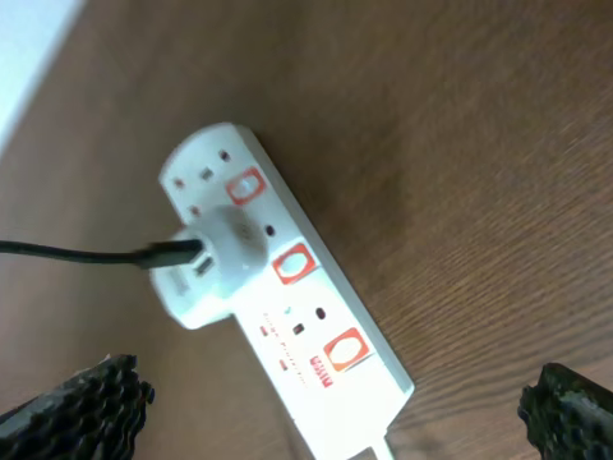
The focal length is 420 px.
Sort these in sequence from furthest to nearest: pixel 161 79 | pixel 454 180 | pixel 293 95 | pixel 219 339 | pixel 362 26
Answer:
pixel 161 79 → pixel 219 339 → pixel 293 95 → pixel 362 26 → pixel 454 180

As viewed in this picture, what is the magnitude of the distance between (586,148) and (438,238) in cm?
8.0

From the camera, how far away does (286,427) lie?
0.271 m

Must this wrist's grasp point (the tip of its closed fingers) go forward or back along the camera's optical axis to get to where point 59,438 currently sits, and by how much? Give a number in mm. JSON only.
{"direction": "back", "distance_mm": 22}

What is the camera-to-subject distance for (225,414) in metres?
0.298

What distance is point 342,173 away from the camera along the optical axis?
240 mm

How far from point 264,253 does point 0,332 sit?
1.268 feet

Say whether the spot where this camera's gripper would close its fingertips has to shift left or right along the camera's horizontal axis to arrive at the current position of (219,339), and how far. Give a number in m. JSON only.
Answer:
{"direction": "left", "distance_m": 0.069}

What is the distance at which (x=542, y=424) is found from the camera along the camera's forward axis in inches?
3.49

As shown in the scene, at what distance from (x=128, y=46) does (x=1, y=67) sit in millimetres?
127

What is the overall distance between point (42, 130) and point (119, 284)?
172 mm

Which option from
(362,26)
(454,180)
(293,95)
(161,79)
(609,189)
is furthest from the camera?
(161,79)

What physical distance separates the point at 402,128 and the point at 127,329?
272 millimetres

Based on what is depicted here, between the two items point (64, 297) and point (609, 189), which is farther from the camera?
point (64, 297)

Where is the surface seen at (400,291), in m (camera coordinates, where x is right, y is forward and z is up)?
(0.052, 0.225, -0.034)

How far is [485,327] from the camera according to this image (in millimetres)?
203

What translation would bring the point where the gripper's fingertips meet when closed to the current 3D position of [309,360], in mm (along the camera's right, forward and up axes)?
(-6, 132, -37)

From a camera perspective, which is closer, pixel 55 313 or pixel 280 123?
pixel 280 123

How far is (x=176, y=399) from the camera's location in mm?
323

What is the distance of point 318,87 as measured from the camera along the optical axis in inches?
9.77

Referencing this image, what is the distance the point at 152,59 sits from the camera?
322 mm

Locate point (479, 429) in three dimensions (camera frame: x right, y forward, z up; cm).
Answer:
(9.0, 20.7, -10.4)

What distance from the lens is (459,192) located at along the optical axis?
20.7cm

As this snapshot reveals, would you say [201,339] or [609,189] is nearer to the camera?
[609,189]

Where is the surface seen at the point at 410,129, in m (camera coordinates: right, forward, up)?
(0.056, 0.219, 0.054)

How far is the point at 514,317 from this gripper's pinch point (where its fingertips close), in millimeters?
139

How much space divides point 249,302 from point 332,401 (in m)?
0.072
